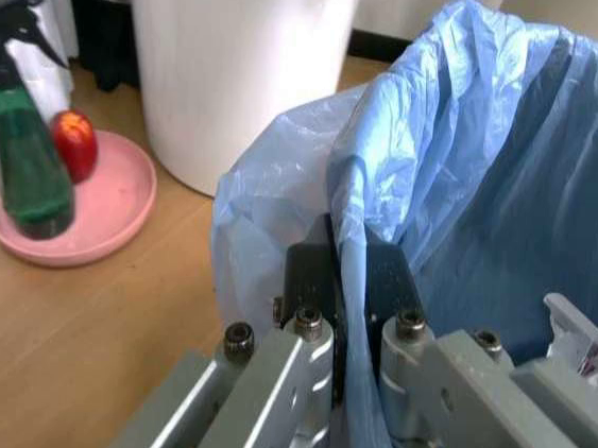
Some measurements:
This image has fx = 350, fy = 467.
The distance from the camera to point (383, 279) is 97 mm.
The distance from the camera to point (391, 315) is 88 mm.
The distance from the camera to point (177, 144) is 562 mm.
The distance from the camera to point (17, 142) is 405 mm.
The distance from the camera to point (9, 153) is 409 mm.
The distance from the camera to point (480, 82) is 144 mm.
